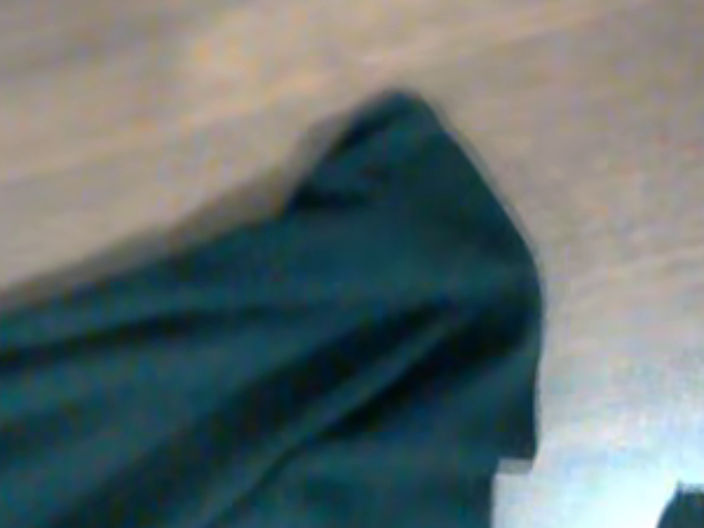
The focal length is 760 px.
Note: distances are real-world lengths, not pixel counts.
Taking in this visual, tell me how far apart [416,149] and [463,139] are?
17mm

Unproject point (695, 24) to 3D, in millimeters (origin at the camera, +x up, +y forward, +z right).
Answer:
(82, 267, 117)

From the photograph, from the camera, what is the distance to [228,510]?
269mm

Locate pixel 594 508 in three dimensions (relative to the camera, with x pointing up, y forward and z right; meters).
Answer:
(-0.083, 0.267, 0.082)

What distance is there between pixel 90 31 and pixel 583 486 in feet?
0.790

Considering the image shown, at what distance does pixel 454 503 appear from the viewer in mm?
267

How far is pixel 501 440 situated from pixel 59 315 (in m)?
0.164

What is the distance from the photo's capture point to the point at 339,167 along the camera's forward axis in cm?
27.1

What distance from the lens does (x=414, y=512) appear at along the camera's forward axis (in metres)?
0.267

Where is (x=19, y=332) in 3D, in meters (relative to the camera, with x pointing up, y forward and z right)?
(-0.025, 0.277, -0.124)

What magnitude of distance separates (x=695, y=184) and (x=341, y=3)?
0.453 ft

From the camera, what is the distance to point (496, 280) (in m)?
0.265

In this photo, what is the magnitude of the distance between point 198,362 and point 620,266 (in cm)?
15.1

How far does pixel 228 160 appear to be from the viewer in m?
0.275

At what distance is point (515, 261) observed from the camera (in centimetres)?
26.5

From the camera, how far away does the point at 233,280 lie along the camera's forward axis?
272 millimetres

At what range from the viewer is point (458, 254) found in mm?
266

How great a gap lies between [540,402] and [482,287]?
4.5 centimetres
